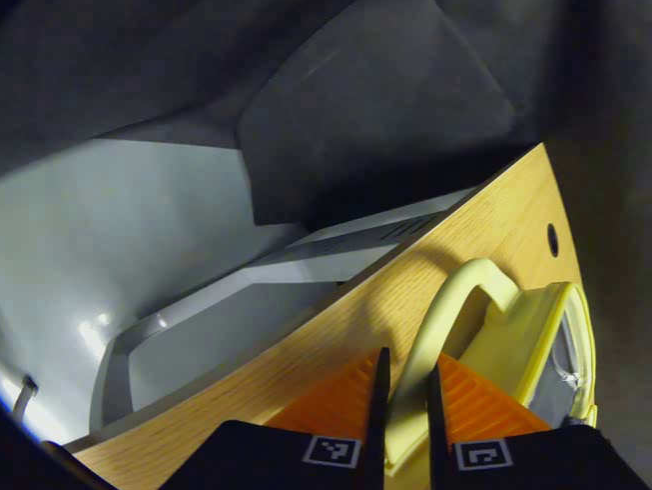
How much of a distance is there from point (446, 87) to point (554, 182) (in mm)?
280

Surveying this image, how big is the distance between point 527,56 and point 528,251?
0.358 meters

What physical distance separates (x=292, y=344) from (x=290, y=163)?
722 millimetres

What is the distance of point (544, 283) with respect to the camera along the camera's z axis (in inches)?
14.16

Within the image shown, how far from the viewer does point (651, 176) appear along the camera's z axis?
28.8cm

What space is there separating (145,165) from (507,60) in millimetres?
905

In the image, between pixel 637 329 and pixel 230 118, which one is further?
pixel 230 118

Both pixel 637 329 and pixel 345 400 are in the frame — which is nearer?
pixel 345 400

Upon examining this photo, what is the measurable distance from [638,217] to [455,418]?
0.546 meters

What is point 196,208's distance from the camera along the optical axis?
84.2cm

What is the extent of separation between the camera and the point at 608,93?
0.282m

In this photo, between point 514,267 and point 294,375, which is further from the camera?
point 514,267

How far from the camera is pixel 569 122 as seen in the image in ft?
1.206

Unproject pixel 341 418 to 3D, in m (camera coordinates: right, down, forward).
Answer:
(0.001, 0.064, 0.090)

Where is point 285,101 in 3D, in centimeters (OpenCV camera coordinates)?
(-11.1, -36.2, 66.2)

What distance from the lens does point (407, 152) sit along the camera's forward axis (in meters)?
0.615

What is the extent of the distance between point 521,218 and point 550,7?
0.389 metres

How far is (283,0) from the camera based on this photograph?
37.3 cm

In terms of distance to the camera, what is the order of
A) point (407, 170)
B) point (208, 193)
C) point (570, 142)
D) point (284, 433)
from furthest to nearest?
point (208, 193) > point (407, 170) > point (570, 142) > point (284, 433)

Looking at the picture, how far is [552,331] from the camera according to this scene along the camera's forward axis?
0.143 m

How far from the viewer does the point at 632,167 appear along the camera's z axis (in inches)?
12.25

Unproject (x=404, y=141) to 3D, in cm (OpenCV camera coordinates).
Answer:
(15.2, -23.6, 59.7)

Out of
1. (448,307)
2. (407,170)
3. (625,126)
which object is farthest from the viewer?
(407,170)
